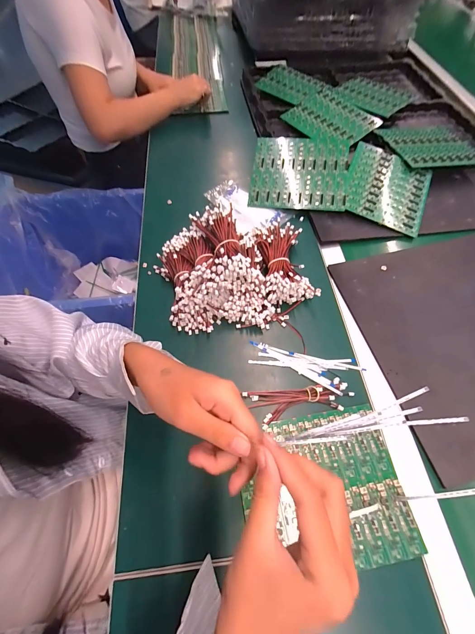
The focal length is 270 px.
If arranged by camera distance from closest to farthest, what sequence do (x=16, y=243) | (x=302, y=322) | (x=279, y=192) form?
(x=302, y=322) < (x=279, y=192) < (x=16, y=243)

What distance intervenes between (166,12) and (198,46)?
16.7cm

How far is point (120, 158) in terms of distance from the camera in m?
0.82

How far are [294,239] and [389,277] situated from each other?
0.19 meters

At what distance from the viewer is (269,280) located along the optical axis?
1.455ft

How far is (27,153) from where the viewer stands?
3.727ft

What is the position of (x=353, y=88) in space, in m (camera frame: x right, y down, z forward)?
(0.323, -0.639, 0.762)

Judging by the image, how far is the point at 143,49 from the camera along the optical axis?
4.621 feet

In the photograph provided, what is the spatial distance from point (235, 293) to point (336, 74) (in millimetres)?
859

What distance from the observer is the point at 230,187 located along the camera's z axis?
0.60m

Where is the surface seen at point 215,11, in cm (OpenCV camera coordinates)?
(-8.4, -116.4, 104.0)

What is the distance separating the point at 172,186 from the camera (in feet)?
2.57

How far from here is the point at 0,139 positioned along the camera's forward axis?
113.6cm

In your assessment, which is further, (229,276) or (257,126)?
(257,126)

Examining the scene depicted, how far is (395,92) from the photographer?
777 millimetres

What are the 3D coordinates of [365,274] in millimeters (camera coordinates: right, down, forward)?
(232, -76, 492)

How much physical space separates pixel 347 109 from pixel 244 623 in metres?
0.93

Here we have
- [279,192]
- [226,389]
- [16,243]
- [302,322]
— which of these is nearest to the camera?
[226,389]

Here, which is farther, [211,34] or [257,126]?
[211,34]

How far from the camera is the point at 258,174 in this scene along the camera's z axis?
1.923 feet

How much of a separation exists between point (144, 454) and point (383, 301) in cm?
43.9

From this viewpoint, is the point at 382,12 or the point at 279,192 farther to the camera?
the point at 382,12

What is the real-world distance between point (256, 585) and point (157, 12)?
1736 millimetres
